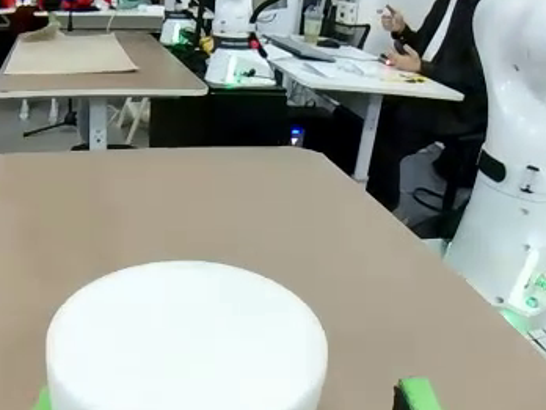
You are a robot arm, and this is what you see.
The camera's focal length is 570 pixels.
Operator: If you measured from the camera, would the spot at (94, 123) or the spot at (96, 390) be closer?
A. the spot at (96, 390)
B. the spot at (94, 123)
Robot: A.
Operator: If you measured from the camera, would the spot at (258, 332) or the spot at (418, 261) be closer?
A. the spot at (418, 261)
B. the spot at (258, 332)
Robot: B.
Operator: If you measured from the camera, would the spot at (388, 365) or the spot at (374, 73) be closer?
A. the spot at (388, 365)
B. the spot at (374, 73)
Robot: A.
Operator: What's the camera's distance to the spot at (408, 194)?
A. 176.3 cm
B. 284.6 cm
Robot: B.
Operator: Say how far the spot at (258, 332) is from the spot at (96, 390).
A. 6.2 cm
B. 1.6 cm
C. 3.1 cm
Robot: C.
